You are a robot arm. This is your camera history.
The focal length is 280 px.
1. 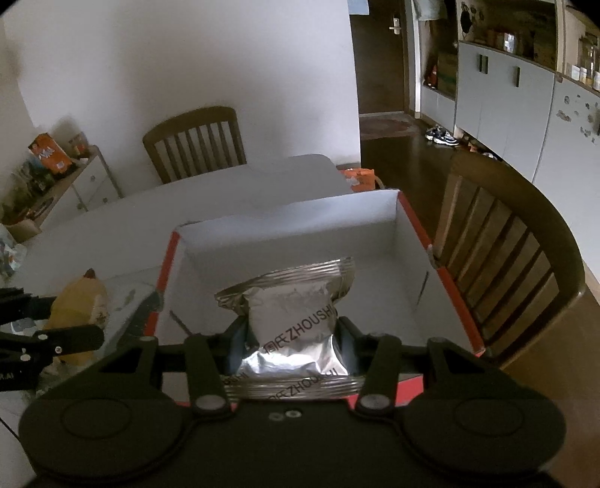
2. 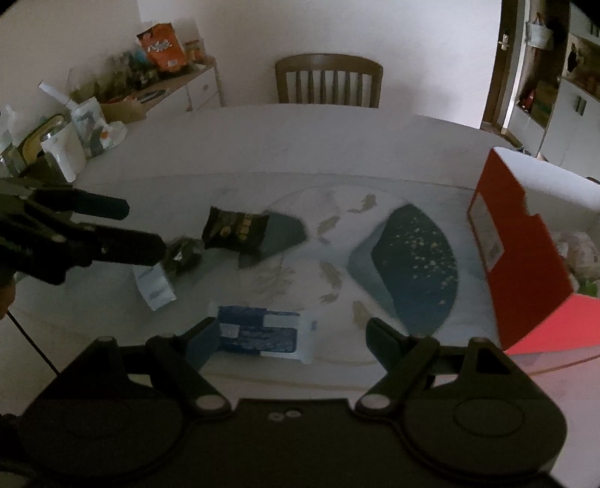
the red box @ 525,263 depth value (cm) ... 19
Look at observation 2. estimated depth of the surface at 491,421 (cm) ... 4
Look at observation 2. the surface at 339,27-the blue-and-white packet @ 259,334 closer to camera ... blue-and-white packet @ 259,334
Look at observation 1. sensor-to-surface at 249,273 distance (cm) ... 38
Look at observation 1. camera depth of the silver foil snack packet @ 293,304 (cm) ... 14
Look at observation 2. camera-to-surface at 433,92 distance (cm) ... 99
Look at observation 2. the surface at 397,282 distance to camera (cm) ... 27
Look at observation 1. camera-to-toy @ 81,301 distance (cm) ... 16
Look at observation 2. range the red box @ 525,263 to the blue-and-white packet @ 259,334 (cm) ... 25
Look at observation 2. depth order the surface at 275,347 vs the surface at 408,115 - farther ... surface at 408,115
